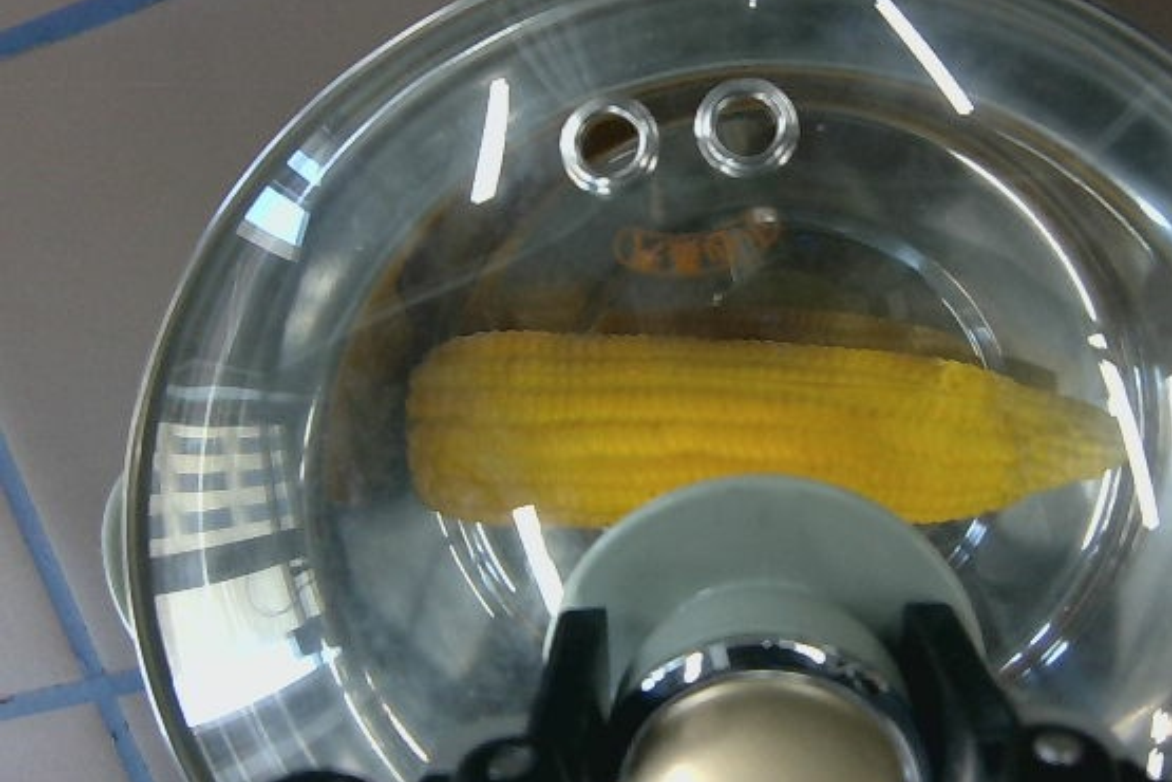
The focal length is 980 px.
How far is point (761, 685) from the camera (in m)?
0.13
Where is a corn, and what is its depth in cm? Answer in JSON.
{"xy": [579, 425], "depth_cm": 23.8}
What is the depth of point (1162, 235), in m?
0.18
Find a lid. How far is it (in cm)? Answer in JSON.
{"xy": [795, 138], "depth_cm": 21.2}
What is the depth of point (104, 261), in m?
0.35
